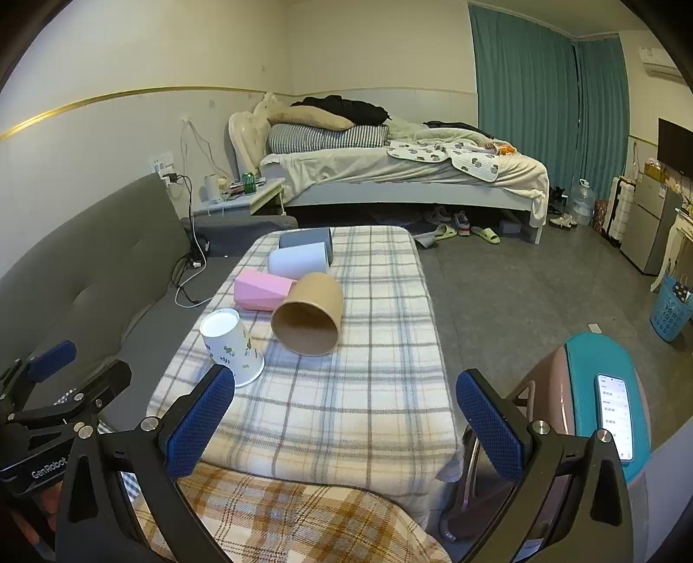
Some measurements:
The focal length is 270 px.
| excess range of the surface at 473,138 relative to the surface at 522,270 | 0.29 m |
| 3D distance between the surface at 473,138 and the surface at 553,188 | 1.91 m |
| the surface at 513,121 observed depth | 2.22 m |
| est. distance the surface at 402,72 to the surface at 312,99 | 1.37 m |
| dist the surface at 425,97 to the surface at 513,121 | 1.13 m |
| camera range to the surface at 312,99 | 1.68 m |
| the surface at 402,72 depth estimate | 2.17 m |
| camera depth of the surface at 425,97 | 2.30 m |
